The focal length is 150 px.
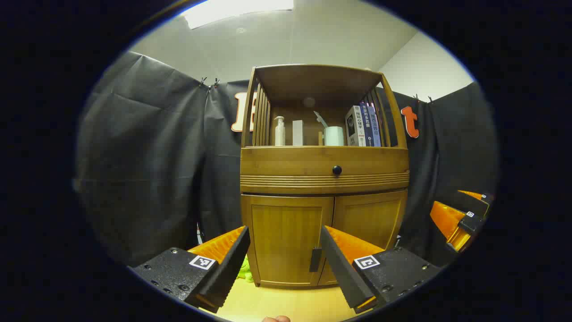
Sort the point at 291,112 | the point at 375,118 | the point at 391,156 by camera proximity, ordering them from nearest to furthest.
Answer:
the point at 391,156 → the point at 375,118 → the point at 291,112

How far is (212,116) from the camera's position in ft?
2.445

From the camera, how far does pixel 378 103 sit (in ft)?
1.434

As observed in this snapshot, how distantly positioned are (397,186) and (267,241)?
1.420 feet

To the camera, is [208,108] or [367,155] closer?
[367,155]

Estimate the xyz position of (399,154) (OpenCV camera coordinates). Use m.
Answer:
(0.342, -0.028, 0.327)

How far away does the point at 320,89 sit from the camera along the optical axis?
1.888ft

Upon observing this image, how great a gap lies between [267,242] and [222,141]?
64.4 cm

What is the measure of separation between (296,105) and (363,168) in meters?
0.535

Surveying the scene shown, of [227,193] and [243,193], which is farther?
[227,193]

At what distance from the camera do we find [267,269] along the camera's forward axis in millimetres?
373

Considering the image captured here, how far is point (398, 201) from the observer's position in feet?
1.026

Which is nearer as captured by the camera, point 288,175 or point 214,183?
point 288,175

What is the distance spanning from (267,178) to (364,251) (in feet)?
1.017

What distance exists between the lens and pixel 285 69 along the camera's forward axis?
45.0 centimetres

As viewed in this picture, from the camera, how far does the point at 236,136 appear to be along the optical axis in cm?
78.3

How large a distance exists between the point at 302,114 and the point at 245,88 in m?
0.437

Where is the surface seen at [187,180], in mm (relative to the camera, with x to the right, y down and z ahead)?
(-455, 96, 553)

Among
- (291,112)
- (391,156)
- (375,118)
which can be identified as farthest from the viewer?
(291,112)

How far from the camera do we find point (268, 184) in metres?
0.366

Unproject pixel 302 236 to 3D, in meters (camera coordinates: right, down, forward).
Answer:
(0.051, 0.244, 0.366)

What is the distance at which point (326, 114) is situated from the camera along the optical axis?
2.260 feet

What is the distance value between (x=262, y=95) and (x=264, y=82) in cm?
7.2
